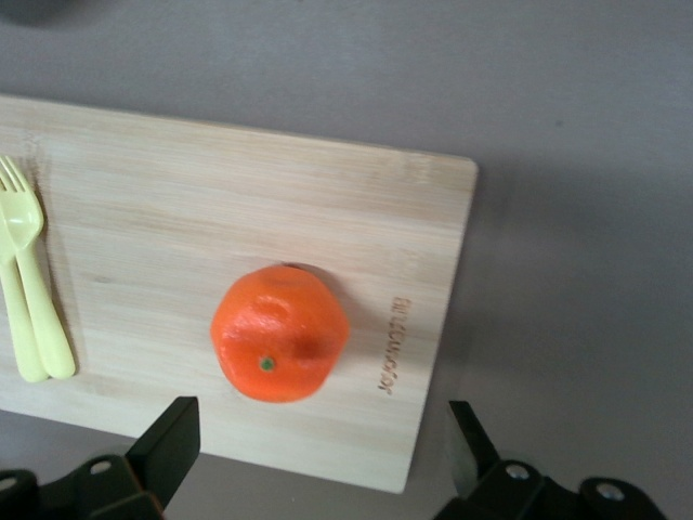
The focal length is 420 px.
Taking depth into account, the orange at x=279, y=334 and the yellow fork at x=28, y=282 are 190 millimeters apart.
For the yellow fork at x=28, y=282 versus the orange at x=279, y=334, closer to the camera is the orange.
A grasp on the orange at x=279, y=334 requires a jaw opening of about 69 millimeters.
